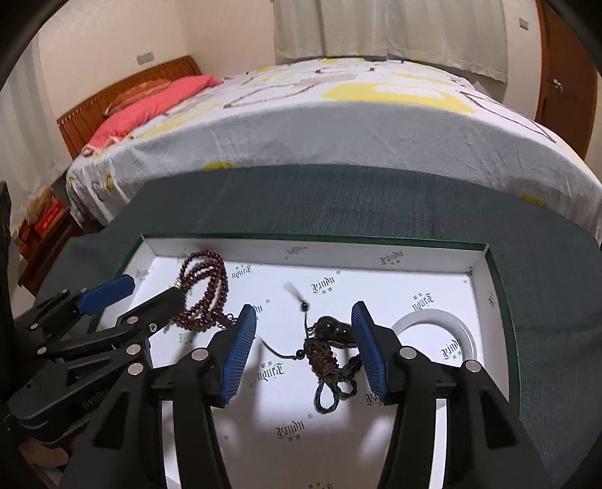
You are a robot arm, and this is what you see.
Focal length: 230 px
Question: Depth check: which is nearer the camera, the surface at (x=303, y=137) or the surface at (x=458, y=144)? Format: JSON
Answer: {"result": "surface at (x=458, y=144)"}

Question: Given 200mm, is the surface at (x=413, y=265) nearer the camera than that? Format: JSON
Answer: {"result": true}

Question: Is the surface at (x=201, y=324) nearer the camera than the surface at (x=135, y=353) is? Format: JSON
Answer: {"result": false}

